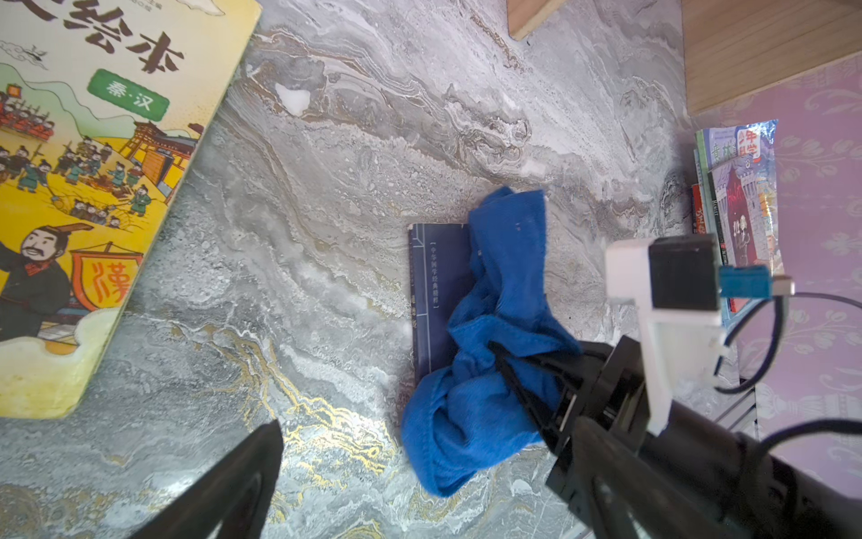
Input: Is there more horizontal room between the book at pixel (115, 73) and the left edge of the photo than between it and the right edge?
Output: no
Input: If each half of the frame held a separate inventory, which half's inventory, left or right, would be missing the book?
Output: right
